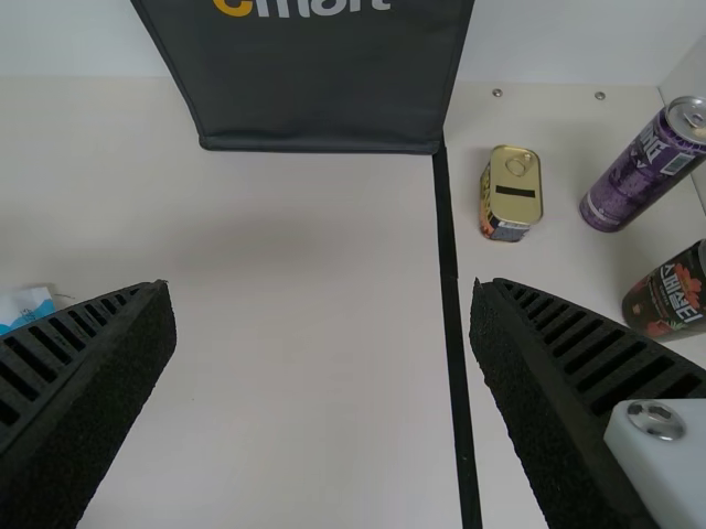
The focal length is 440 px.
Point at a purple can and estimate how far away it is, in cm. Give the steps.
Location: (667, 149)
Endpoints: (630, 145), (672, 187)
Size in pixels = sqrt((672 - 630)^2 + (187 - 145)^2) = 59 px
True size ≈ 5.5 cm
Distance from the camera = focal length * true size / size in pixels = 440 * 5.5 / 59 = 41.0 cm
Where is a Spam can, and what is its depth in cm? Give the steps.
Location: (511, 181)
Endpoints: (511, 147), (511, 241)
Size in pixels = 241 - 147 = 94 px
True size ≈ 10.9 cm
Distance from the camera = focal length * true size / size in pixels = 440 * 10.9 / 94 = 51.0 cm
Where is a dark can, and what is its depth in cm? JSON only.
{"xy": [663, 305], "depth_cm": 39.2}
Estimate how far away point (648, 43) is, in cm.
54.4
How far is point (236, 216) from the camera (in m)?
0.50
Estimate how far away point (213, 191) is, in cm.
51.0
